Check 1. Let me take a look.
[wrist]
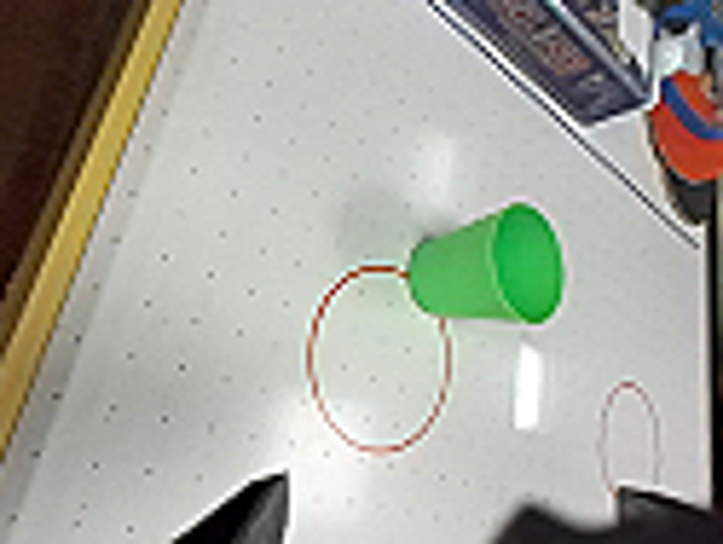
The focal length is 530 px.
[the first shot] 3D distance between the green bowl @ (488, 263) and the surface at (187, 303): 0.172 metres
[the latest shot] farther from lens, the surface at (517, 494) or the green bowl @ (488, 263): The surface at (517, 494)
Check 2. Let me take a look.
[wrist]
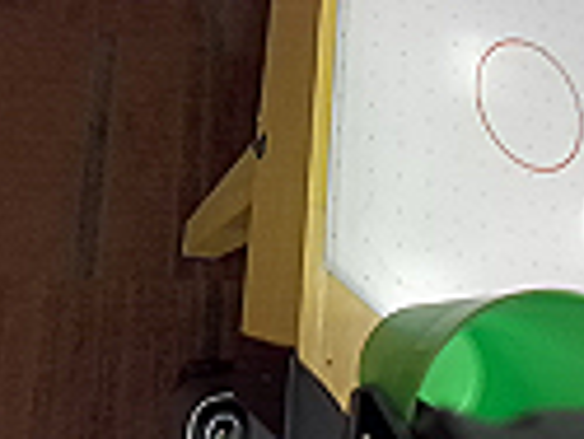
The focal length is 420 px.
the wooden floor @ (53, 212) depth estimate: 0.939 metres
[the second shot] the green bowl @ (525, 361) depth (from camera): 0.203 metres
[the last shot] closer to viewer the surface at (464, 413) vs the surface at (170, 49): The surface at (464, 413)
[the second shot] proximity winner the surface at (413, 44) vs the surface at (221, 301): The surface at (413, 44)
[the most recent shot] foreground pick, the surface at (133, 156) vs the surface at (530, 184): The surface at (530, 184)
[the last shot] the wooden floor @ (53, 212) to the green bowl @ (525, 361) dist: 0.974 metres
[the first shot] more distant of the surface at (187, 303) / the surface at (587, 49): The surface at (587, 49)
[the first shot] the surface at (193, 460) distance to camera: 0.271 metres
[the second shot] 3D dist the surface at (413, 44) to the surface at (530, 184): 0.156 metres
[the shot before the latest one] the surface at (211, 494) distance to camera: 0.275 metres
